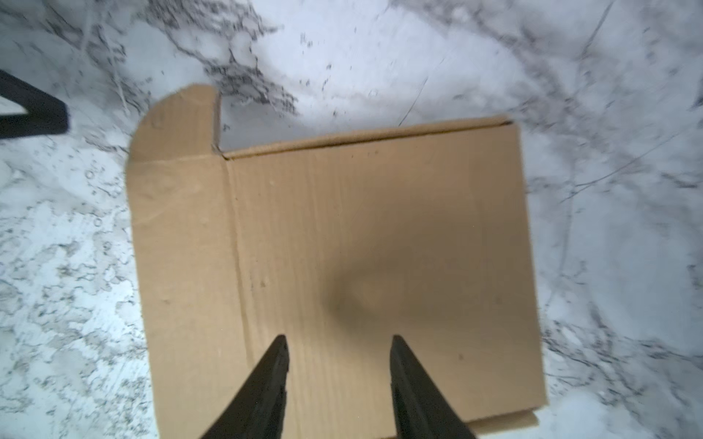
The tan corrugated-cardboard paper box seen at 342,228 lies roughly 0.053 m from the fingertips.
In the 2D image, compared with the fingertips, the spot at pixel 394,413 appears lower.
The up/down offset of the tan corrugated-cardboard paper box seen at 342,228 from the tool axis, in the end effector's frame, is 0.025 m up.
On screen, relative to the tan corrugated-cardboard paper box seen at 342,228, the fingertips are lower.
